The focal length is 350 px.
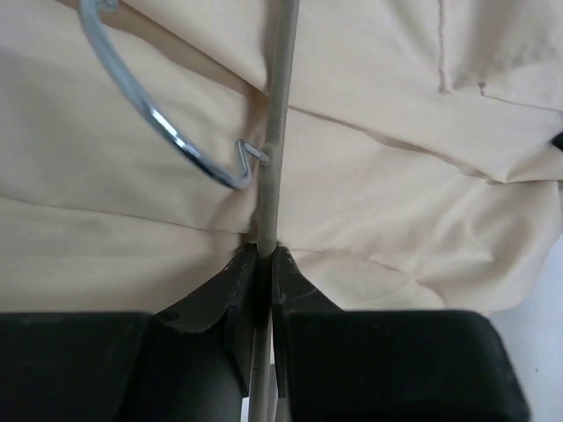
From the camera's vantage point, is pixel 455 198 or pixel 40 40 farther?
pixel 455 198

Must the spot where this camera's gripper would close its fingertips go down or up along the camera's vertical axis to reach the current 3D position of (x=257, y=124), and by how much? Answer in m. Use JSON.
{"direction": "up", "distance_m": 0.053}

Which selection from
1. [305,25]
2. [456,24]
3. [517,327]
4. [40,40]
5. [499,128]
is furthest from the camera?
[517,327]

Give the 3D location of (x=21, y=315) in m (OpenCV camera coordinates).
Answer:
(-0.026, 0.010, 0.034)

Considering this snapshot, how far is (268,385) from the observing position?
139 millimetres

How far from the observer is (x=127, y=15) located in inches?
4.49

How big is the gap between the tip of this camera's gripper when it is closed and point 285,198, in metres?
0.025

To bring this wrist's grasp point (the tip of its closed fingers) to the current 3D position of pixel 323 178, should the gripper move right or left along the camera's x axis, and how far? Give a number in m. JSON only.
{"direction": "right", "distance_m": 0.024}

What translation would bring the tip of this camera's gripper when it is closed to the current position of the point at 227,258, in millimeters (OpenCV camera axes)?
(-19, 2, 0)

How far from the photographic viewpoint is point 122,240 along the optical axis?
132 millimetres

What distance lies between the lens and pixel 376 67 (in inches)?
5.97

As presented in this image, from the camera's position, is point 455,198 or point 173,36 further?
point 455,198

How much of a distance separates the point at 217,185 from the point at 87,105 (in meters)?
0.053

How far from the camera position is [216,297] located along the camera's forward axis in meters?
0.088

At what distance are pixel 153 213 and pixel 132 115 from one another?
0.037 metres

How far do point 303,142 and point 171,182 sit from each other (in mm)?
59

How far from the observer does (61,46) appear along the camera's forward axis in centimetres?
10.9

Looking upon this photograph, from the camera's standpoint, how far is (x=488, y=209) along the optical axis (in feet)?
0.707

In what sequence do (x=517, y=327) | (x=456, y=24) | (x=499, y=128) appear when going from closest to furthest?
(x=456, y=24) → (x=499, y=128) → (x=517, y=327)

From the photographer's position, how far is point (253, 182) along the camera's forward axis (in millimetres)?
141

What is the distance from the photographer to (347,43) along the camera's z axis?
143 mm

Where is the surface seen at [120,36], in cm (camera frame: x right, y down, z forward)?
(-5.5, -6.1, 11.6)

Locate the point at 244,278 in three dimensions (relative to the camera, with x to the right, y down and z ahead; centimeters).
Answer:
(-1.2, 1.9, 10.3)

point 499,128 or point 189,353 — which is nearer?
point 189,353

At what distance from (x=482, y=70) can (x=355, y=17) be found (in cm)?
8.2
